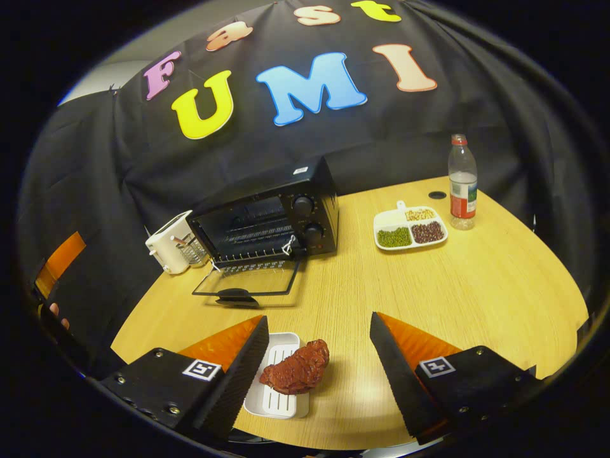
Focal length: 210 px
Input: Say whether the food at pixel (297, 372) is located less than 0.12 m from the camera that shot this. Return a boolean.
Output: False
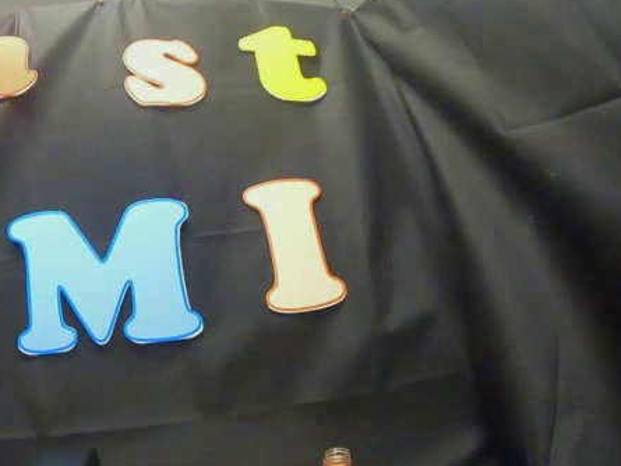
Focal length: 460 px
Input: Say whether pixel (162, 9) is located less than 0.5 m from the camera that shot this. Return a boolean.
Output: False
